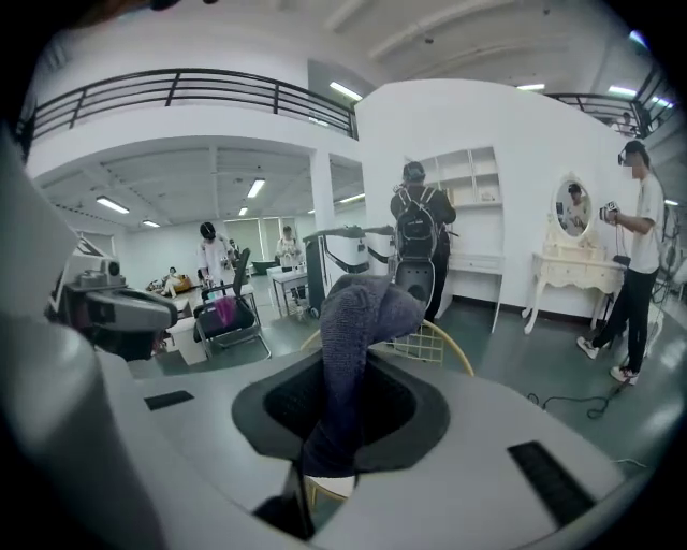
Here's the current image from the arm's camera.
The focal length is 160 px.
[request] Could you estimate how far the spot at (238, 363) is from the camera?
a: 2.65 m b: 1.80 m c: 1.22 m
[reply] c
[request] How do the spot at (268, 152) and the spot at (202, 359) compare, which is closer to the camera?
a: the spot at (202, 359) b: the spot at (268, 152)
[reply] a
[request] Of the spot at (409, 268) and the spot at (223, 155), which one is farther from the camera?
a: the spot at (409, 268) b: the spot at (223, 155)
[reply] b
